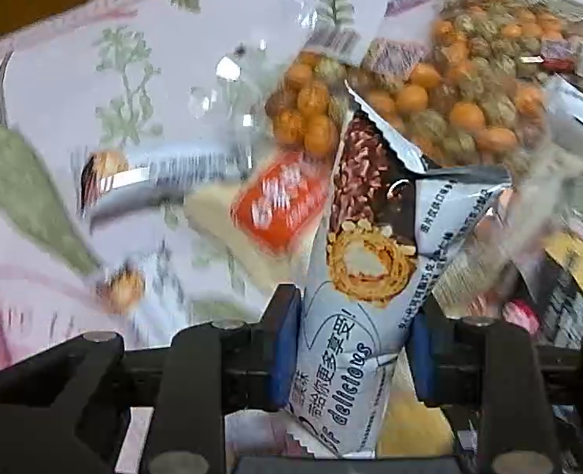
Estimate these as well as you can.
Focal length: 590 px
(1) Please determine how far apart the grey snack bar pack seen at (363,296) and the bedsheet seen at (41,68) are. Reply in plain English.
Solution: ~35.2 centimeters
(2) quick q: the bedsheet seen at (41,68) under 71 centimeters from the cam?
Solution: yes
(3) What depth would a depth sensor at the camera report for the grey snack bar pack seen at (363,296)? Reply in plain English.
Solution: Close to 11.9 centimeters.
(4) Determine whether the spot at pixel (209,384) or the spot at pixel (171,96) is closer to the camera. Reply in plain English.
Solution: The spot at pixel (209,384) is nearer the lens.
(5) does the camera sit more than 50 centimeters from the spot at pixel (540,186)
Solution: no
